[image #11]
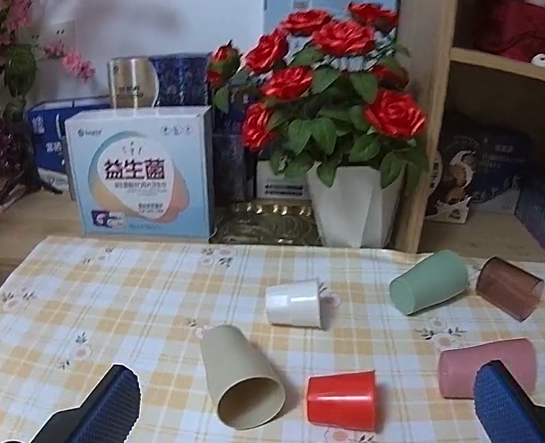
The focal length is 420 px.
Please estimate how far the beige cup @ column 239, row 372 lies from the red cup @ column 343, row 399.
Roughly 10.1cm
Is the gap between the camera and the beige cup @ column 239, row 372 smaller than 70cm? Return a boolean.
True
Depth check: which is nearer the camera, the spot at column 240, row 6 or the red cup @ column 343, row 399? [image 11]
The red cup @ column 343, row 399
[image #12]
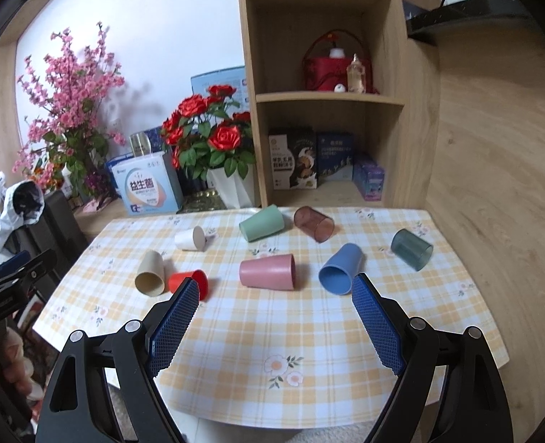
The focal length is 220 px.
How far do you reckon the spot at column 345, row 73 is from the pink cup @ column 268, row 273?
Roughly 66.7cm
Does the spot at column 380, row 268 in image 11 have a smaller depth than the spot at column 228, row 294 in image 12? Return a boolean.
False
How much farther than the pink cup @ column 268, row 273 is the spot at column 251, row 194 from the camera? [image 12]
Roughly 28.8cm
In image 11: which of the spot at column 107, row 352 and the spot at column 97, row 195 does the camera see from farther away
The spot at column 97, row 195
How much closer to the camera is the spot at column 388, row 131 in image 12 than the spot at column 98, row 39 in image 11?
28.5cm
